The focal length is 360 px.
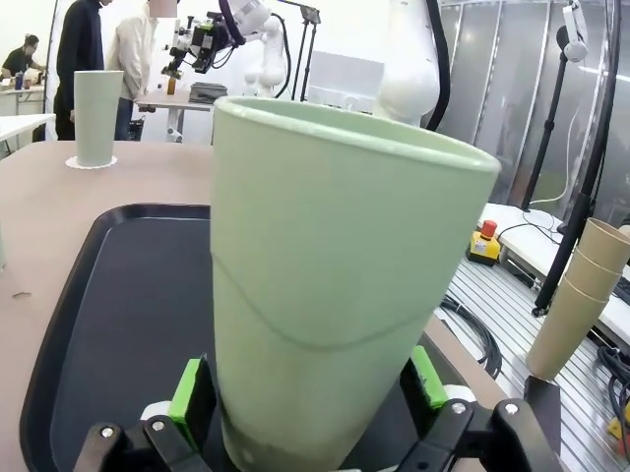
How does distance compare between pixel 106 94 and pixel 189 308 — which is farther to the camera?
pixel 106 94

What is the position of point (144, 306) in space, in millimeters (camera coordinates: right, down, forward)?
(-125, 47, 249)

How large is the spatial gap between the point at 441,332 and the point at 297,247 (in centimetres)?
24.9

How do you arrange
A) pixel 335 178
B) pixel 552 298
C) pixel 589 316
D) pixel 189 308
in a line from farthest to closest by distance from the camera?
1. pixel 552 298
2. pixel 589 316
3. pixel 189 308
4. pixel 335 178

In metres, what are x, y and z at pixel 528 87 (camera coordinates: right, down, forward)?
(1.678, -1.200, 2.185)

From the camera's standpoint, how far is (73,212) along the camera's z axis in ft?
1.26

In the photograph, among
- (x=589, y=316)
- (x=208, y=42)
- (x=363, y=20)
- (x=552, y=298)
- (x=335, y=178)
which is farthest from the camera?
(x=363, y=20)

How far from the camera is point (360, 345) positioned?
8.4 centimetres

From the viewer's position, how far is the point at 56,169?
21.15 inches

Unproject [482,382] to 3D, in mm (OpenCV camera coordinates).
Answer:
(130, 103, 231)

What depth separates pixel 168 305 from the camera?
0.26m

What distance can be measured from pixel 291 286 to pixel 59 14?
11.282 ft

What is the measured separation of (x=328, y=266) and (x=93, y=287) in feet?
0.82

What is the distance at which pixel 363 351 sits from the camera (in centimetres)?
8.6

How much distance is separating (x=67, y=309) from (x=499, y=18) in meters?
3.39

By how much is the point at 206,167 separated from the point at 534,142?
2.50 meters

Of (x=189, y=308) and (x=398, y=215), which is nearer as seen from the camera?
(x=398, y=215)

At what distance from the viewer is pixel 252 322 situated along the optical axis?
89mm

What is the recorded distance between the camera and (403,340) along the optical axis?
0.304 feet

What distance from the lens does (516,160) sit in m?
2.38

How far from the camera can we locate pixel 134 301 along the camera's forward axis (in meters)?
0.25

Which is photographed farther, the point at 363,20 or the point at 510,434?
the point at 363,20

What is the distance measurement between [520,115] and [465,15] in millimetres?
1223
